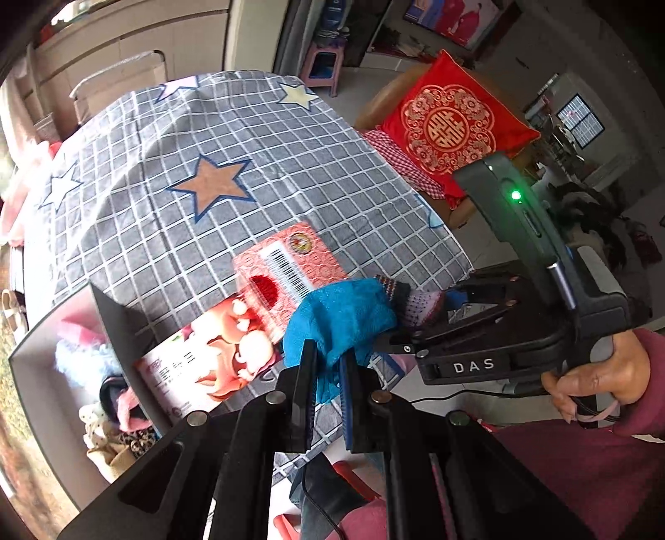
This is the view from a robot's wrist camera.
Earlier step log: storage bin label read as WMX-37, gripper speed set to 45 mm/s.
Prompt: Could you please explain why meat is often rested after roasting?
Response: Resting helps the meat hold on to more of its juices when it is sliced.

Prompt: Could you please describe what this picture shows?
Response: A black gripper reaches over a table with a grey checked, star-patterned cloth holding a storage box and some colourful items, while a person's hand holds another black device on the right.

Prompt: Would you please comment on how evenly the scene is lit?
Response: The lighting is uneven, with the tabletop brightly lit and the background at the upper right much darker.

Prompt: Measured from the camera, is the teal cloth at pixel column 341, row 316 farther than the surface at column 487, row 96? Return a boolean.
Response: False

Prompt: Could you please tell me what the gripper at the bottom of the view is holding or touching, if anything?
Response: Its jaws appear to be on a bright blue piece of fabric.

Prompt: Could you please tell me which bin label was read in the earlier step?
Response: WMX-37

